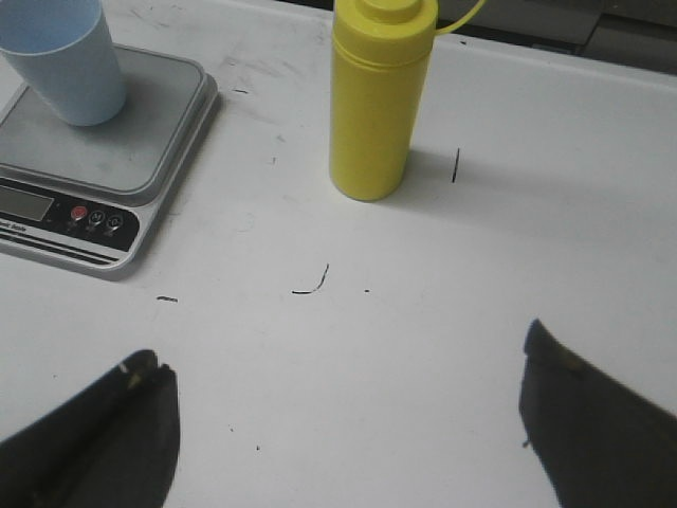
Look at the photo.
If the frame were rotated by two half-turns, where would the bottle at 382,37 sit relative to the cup, right or left? Return JSON.
=> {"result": "right"}
Which sits closer to the frame's right border: the bottle at 382,37 or the cup? Return JSON.
=> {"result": "the bottle"}
